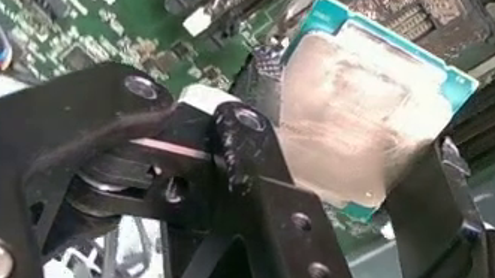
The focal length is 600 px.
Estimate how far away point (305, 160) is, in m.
0.15
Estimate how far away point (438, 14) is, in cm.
23.7
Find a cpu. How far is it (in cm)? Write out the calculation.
Position in the image: (373, 99)
Endpoints: (283, 65), (417, 152)
Span in the image = sqrt((417 - 283)^2 + (152 - 65)^2) = 160 px
Real span: about 4.1 cm
Distance from the camera = focal length * real span / span in the image = 600 * 4.1 / 160 = 15.4 cm
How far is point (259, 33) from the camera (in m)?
0.25
